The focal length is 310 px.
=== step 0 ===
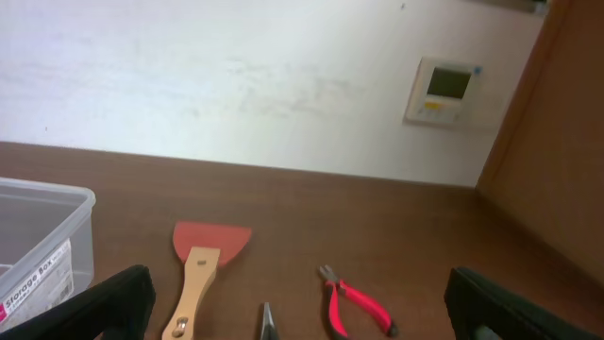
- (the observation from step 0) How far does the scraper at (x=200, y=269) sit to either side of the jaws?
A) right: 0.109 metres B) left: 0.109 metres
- B
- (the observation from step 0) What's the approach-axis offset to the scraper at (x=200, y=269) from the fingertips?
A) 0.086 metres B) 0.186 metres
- B
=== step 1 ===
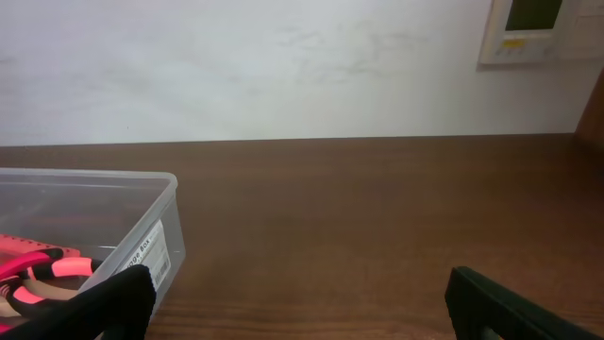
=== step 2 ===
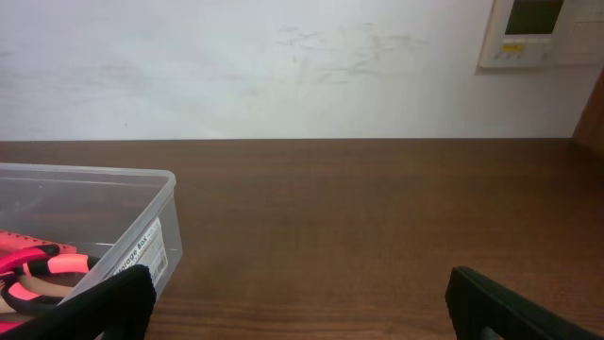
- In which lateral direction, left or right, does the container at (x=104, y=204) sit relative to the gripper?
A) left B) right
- A
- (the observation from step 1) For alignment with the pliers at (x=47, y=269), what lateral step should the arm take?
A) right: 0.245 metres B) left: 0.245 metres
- B
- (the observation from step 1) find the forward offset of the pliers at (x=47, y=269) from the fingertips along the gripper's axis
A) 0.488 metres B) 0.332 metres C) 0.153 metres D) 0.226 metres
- C
